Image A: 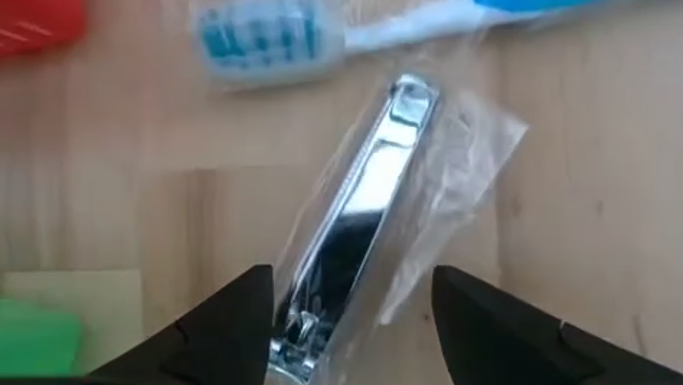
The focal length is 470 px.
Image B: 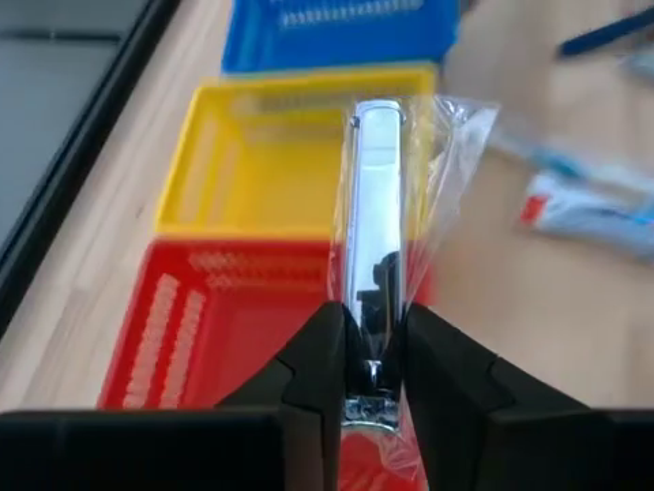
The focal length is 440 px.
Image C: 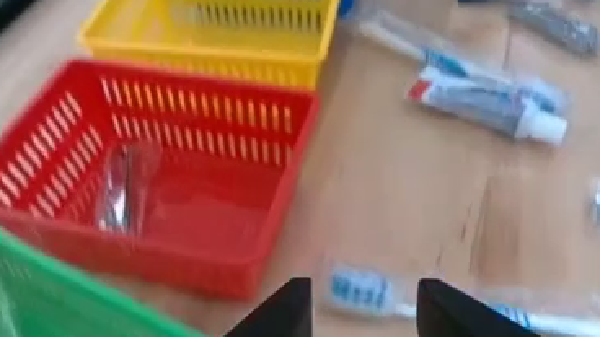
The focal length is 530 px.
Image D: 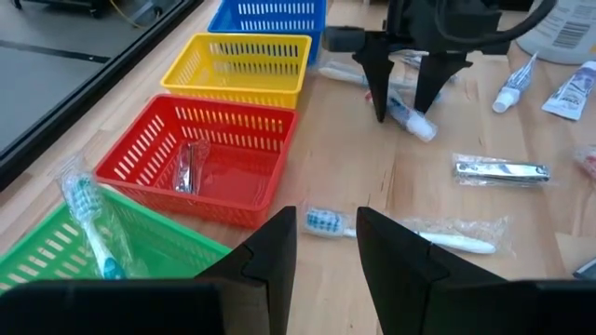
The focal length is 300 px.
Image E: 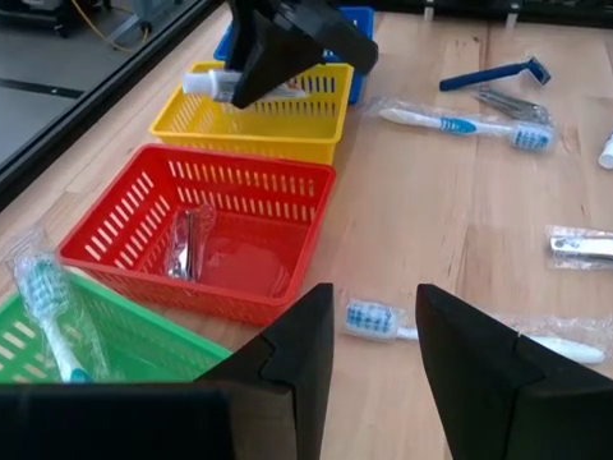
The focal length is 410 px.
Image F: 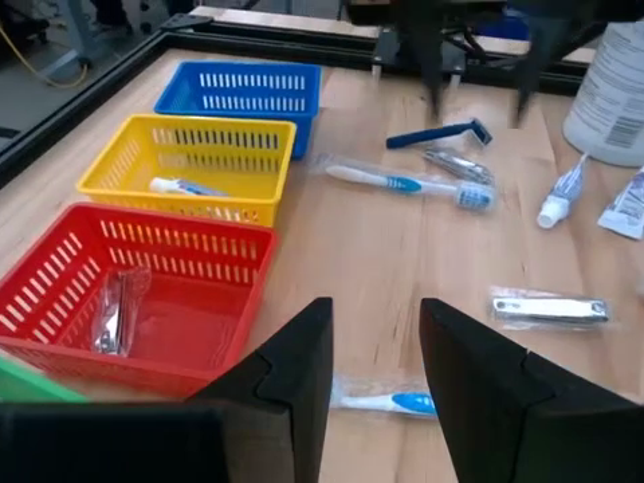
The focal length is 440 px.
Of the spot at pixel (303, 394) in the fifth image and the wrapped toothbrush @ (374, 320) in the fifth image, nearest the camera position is the spot at pixel (303, 394) in the fifth image.
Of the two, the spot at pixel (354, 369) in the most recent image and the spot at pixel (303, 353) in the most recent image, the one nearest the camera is the spot at pixel (303, 353) in the most recent image.
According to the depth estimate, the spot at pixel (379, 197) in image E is 0.34 m from the camera.
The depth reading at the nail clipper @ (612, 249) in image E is 0.27 m.
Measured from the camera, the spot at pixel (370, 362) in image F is 0.29 m away.
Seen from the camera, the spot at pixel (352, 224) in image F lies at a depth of 0.38 m.
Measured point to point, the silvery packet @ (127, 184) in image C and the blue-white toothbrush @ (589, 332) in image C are 0.26 m apart.
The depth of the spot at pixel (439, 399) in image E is 0.09 m.
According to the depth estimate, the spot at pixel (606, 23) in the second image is 0.31 m from the camera.
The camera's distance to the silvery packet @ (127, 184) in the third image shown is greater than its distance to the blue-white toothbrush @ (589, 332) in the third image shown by 0.07 m.
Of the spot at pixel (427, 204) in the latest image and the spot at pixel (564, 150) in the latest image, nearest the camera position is the spot at pixel (427, 204) in the latest image.
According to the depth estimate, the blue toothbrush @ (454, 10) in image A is 0.12 m from the camera.
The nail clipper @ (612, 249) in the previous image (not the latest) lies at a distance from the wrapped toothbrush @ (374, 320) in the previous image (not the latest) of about 0.18 m.
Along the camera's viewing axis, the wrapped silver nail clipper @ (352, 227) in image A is 0.11 m out.
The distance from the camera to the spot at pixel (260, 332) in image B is 0.26 m.
